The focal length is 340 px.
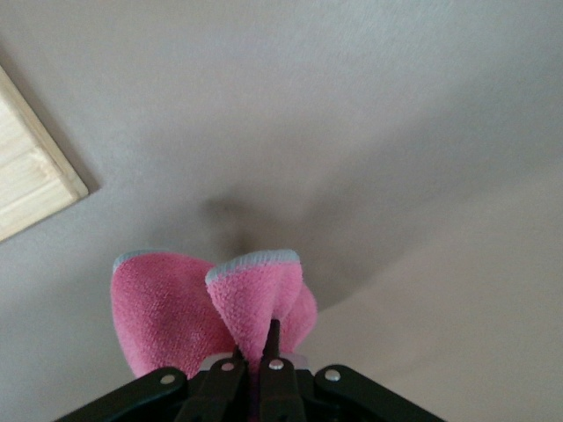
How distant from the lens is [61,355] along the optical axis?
27.8 centimetres

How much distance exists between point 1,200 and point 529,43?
0.34 m

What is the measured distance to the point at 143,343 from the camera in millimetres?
153

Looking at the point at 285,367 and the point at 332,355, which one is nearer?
the point at 285,367

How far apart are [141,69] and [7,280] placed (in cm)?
19.0

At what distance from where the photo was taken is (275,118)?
21.3cm

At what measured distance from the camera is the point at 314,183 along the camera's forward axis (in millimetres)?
227

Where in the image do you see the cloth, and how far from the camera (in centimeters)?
(176, 307), 15.9 centimeters

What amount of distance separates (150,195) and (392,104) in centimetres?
16.8

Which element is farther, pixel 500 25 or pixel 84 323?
pixel 84 323

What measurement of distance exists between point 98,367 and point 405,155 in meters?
0.29

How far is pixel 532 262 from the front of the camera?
24.4cm

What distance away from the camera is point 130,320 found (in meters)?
0.16

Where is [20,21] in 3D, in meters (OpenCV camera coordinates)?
(-0.152, -0.111, 0.196)

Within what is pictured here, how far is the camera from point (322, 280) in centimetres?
25.2

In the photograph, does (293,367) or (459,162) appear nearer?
(293,367)

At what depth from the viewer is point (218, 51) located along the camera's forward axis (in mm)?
200

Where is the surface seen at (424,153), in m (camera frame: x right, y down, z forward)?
(0.091, -0.038, 0.219)
